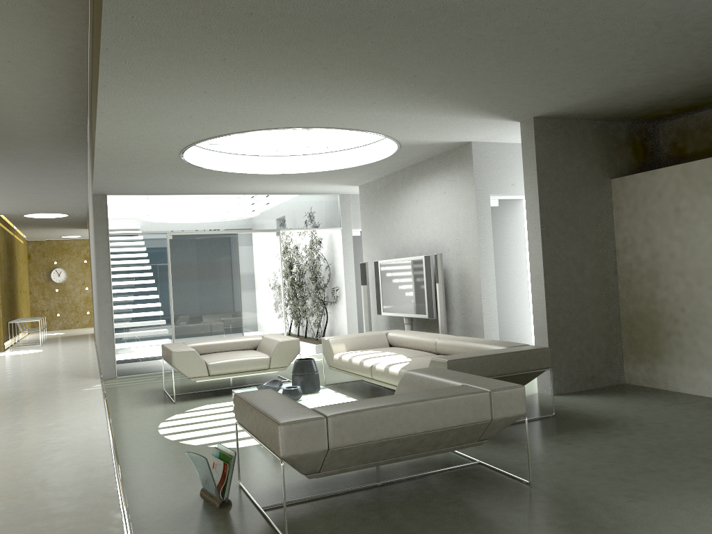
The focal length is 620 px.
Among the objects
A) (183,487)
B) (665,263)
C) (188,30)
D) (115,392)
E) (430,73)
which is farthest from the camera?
(115,392)

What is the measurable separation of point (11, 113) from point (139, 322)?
3.51 metres

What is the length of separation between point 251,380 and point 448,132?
4008 millimetres

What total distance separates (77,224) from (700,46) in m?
17.3

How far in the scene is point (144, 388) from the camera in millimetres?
7899

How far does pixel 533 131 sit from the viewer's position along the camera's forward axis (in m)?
5.99

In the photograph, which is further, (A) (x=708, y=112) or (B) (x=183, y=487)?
(A) (x=708, y=112)

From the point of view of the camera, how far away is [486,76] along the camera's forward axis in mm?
4647

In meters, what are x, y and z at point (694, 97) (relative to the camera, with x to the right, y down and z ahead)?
(3.09, -1.55, 5.63)

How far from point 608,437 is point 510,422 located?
51.7 inches

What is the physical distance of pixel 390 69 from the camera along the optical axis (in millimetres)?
4354

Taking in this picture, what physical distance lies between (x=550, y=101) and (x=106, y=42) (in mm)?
3680

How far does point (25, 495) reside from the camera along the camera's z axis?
12.8 ft

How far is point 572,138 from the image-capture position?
6168 millimetres

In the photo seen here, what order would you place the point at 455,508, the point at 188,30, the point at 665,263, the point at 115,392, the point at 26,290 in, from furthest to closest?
the point at 26,290, the point at 115,392, the point at 665,263, the point at 188,30, the point at 455,508

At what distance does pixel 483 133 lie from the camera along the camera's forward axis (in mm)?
6556

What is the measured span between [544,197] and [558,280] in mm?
827

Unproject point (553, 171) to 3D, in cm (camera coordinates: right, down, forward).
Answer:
(193, -94, 605)

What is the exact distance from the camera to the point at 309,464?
122 inches

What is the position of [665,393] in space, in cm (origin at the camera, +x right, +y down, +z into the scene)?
(286, 118, 571)

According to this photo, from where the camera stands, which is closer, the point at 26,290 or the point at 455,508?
the point at 455,508

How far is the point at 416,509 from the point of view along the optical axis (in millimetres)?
3282

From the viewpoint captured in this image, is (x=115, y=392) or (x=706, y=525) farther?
(x=115, y=392)
